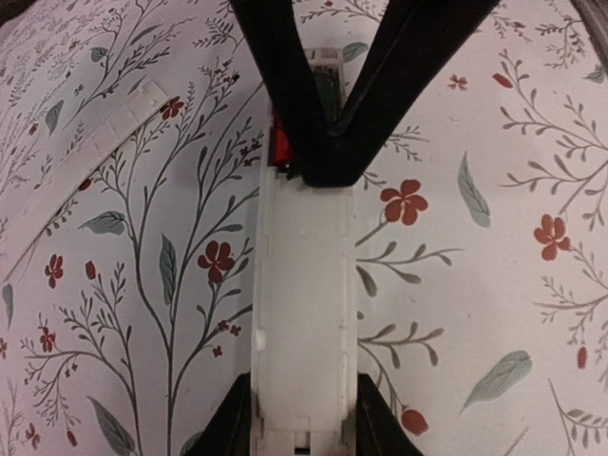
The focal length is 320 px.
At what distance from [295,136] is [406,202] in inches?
2.25

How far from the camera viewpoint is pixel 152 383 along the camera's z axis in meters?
0.106

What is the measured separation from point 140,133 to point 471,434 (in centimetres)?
19.6

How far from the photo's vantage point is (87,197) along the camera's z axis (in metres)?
0.143

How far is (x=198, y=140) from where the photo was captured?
0.141 metres

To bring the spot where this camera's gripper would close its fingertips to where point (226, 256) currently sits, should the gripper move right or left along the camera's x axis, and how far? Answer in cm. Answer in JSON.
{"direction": "left", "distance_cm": 2.9}

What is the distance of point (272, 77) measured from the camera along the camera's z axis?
64 millimetres

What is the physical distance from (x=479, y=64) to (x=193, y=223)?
15.5cm

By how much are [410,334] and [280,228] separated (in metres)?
0.056

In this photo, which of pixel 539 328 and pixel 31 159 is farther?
pixel 31 159

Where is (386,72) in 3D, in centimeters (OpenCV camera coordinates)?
(1.9, -3.5, 6.7)

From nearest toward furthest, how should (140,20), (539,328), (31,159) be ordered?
1. (539,328)
2. (31,159)
3. (140,20)

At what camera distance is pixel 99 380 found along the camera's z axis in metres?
0.110

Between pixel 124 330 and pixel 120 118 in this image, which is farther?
pixel 120 118

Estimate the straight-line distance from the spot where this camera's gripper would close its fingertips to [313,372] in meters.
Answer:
0.020

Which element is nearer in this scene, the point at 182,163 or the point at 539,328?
the point at 539,328

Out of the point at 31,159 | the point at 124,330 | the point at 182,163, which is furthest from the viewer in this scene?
the point at 31,159

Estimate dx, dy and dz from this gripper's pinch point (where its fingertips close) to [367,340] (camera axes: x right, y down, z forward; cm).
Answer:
(2.1, -1.3, 0.8)

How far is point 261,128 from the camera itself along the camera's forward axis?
5.38 inches

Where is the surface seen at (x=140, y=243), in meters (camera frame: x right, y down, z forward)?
(-0.069, 0.008, 0.128)

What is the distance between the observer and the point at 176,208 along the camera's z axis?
13.0 cm

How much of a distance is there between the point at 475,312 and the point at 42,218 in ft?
0.703

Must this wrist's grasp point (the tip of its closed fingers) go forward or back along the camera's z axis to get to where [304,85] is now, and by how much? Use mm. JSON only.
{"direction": "back", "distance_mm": 27}

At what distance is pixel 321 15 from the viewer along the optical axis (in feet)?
0.524

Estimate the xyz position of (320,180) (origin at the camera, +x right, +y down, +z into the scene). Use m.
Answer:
(0.005, -0.012, 0.088)

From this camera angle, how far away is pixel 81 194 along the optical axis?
0.144 m

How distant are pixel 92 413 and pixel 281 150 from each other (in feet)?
0.447
